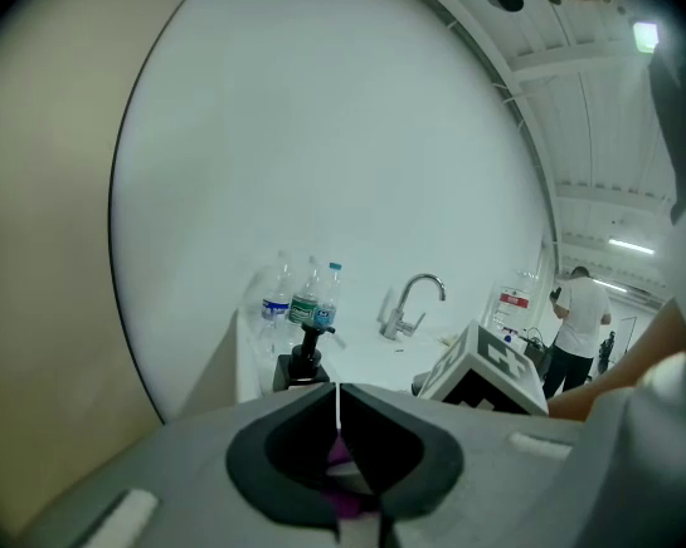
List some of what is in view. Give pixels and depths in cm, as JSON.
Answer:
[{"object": "black pump soap dispenser", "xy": [303, 360], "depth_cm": 25.0}]

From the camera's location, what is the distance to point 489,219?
103.5cm

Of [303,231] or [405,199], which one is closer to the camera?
[303,231]

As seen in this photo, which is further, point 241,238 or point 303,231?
point 303,231

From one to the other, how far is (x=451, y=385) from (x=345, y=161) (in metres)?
0.599

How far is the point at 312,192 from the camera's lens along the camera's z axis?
50.5cm

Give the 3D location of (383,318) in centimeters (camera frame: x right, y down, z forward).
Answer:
(15.8, 17.3, 71.9)

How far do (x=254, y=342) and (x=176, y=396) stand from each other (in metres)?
0.389

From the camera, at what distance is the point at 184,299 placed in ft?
1.278

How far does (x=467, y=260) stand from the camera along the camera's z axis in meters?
0.962

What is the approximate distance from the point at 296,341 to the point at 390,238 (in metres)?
0.465

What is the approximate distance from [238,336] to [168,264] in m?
0.253

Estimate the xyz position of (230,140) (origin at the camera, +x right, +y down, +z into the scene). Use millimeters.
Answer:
(-271, -337, 377)

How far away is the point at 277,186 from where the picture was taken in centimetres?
45.7

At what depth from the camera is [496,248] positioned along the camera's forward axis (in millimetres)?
1165

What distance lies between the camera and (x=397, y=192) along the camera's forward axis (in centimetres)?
64.1

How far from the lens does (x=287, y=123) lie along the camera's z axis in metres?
0.432

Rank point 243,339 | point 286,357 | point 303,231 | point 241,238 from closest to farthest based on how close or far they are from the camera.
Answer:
point 286,357 → point 243,339 → point 241,238 → point 303,231
